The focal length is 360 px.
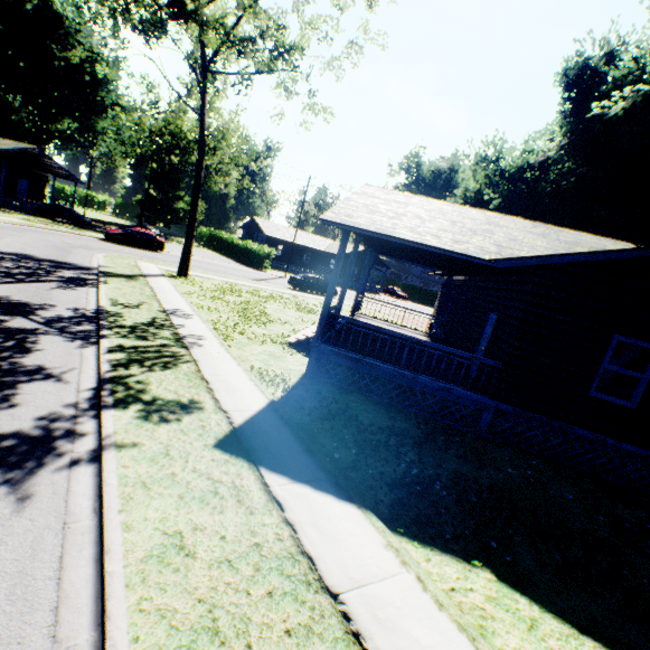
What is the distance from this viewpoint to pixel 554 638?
14.0 ft

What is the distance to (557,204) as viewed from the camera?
21083mm

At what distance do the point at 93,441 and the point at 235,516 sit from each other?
8.44ft

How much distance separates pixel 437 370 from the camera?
38.3ft

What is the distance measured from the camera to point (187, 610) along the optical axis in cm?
327

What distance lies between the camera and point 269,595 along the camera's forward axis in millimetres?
3639

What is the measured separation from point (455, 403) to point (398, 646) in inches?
369

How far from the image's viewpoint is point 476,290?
1548 centimetres

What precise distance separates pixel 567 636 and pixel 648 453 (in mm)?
6772

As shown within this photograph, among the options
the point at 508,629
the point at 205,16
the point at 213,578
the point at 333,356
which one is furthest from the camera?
the point at 205,16

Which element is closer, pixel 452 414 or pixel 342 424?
pixel 342 424

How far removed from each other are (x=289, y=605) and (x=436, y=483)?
4095 millimetres

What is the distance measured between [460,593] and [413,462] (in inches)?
114

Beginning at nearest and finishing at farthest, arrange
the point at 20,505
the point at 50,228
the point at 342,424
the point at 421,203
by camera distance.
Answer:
the point at 20,505
the point at 342,424
the point at 421,203
the point at 50,228

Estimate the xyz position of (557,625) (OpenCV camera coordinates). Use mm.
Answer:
(2818, 3651, 4467)

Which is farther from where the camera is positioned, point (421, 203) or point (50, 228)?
point (50, 228)

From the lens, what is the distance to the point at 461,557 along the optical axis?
513 cm

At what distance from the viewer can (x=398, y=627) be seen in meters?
3.74

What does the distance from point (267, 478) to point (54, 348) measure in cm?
608

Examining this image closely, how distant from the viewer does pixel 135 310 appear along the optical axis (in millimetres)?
12149

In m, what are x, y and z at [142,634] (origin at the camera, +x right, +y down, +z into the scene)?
(-1.54, 2.61, 2.98)

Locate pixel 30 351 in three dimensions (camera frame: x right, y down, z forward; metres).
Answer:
(-6.29, 0.57, 7.43)

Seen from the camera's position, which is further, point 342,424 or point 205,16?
point 205,16
